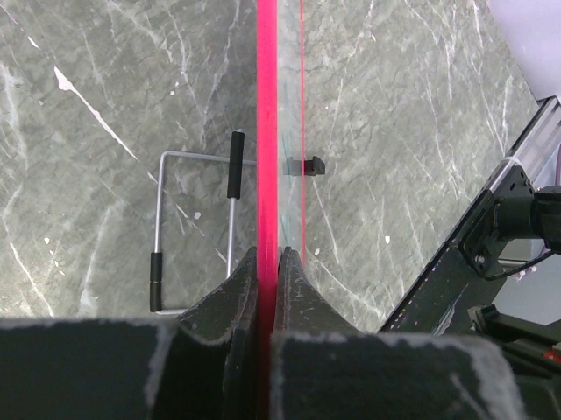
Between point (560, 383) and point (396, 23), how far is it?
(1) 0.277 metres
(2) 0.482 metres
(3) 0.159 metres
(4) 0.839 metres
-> 2
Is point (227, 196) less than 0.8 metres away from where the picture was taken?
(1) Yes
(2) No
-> 1
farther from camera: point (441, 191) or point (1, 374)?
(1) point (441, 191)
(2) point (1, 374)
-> 1
